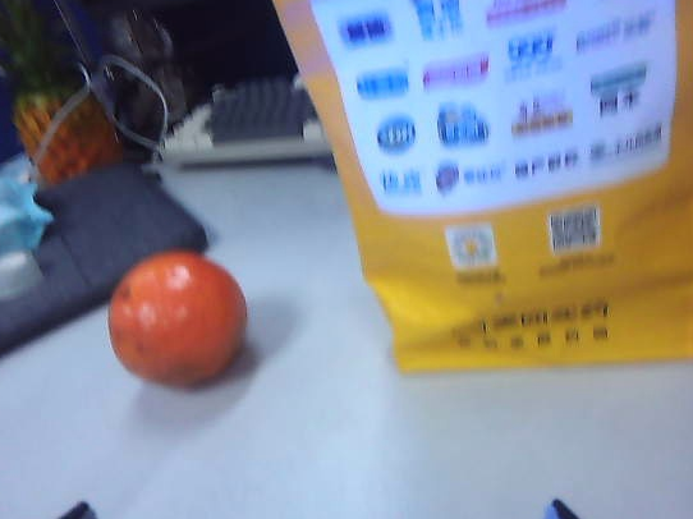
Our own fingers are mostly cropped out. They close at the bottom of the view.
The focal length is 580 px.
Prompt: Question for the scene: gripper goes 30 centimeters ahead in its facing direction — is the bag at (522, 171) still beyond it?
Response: No.

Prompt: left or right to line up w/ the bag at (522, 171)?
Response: right

